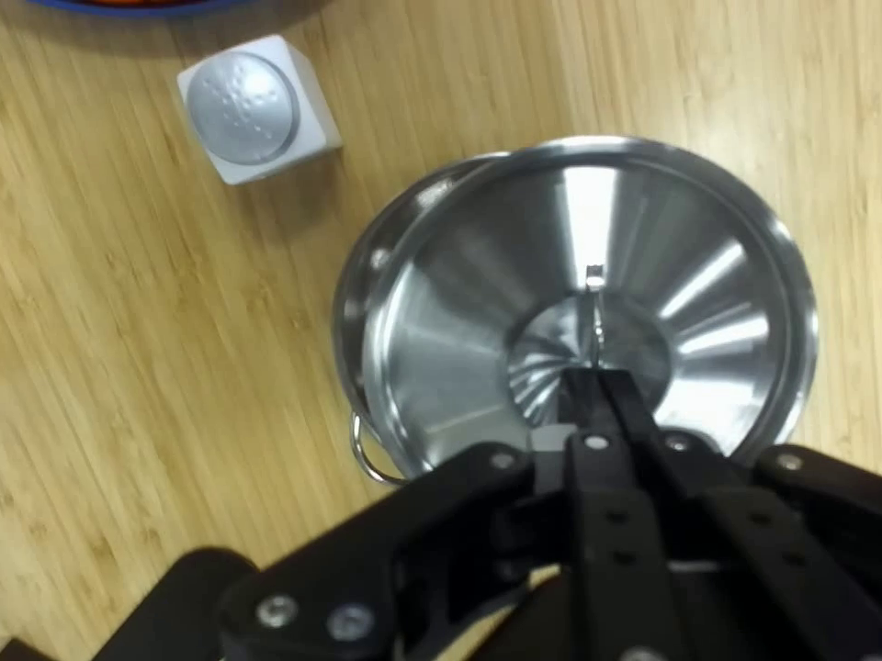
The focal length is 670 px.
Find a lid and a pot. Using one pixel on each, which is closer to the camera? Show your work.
Lid: pixel (463, 366), depth ≈ 18.1 cm
Pot: pixel (350, 322), depth ≈ 22.3 cm
Comparison: 18.1 < 22.3
Closer: lid
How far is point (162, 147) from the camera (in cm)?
25.8
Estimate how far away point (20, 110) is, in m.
0.252
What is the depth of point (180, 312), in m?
0.278
